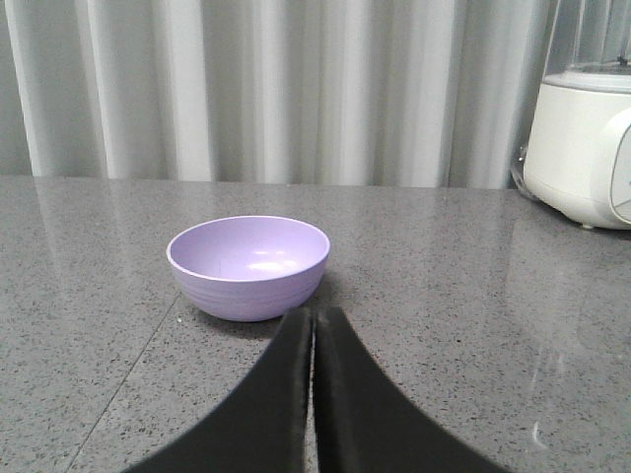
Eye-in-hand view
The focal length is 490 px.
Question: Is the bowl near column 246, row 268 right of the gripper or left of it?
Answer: left

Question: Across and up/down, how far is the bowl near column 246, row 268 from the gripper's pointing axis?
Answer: left 6.0 cm; down 13.3 cm

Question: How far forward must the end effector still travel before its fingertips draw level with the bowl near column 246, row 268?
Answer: 30.5 cm

